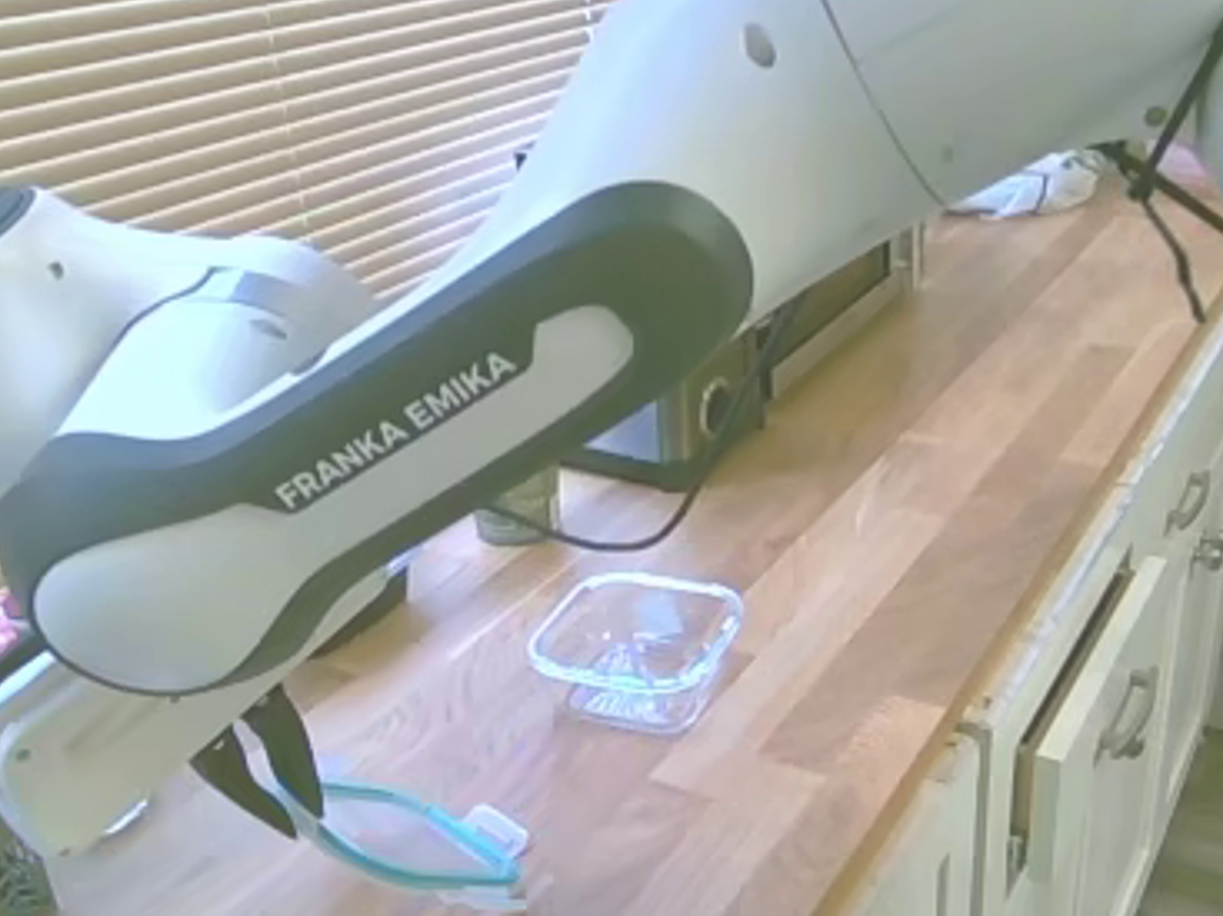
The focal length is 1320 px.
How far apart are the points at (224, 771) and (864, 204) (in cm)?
42.7
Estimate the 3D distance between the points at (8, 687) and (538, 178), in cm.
33.3
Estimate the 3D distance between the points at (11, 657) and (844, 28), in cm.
40.5
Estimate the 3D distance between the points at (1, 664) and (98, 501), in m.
0.19
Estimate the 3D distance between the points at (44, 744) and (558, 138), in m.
0.35
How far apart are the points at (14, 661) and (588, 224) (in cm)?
33.4
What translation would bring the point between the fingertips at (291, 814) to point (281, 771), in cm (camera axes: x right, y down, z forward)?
0.4, -2.9, -3.0
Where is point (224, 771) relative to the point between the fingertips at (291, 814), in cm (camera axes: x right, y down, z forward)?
-1.4, -3.6, -6.0
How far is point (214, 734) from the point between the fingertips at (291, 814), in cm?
9.1
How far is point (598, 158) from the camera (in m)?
0.35
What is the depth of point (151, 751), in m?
0.58
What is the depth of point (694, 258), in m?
0.35
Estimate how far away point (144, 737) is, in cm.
57.2
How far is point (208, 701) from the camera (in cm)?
59.3
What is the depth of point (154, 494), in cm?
37.9
